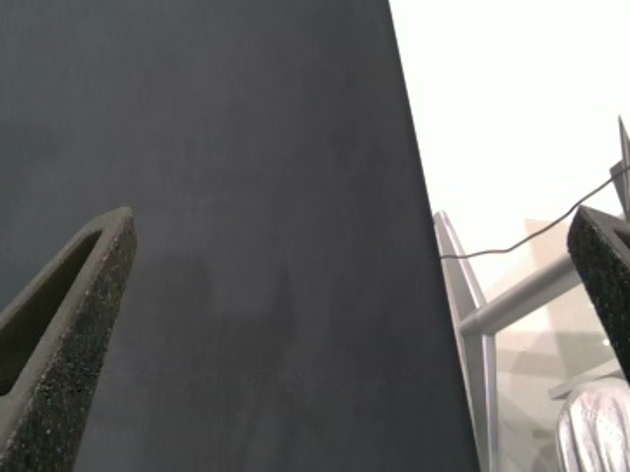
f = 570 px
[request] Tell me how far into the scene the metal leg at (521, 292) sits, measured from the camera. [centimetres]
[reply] 102.8
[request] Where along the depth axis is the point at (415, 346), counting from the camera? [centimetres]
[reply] 47.2
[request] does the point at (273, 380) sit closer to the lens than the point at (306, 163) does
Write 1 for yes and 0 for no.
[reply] 1
